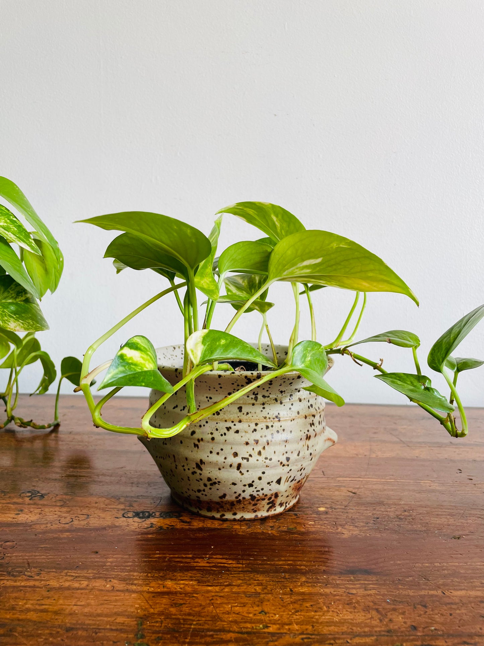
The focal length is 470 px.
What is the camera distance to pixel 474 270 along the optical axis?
3.67 feet

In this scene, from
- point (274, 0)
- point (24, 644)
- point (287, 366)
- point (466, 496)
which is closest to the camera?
point (24, 644)

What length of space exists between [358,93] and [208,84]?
34 centimetres

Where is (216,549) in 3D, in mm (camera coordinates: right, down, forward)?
(-21, 183, 382)

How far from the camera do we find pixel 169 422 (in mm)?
418

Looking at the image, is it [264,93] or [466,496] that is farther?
[264,93]

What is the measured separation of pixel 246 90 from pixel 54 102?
1.41 ft

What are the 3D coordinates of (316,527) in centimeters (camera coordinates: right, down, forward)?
(7, 18, 43)

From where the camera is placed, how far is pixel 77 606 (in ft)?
1.01

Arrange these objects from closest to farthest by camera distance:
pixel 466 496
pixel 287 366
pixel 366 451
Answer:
1. pixel 287 366
2. pixel 466 496
3. pixel 366 451

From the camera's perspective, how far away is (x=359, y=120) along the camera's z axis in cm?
107

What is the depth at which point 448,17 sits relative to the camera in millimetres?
1052

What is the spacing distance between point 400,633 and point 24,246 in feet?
1.24

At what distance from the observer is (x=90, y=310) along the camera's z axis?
1.13 meters

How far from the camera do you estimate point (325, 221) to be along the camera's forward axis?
1.09m

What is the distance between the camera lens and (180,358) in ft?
1.70

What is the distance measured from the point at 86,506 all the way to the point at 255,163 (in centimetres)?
84

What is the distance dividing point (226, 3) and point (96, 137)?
0.41 meters

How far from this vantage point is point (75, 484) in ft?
1.69

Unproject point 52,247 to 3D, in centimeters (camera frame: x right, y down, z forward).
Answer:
(-18, -7, 44)

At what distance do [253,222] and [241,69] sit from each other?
774 mm

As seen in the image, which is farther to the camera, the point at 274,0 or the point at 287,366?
the point at 274,0

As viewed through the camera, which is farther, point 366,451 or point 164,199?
point 164,199
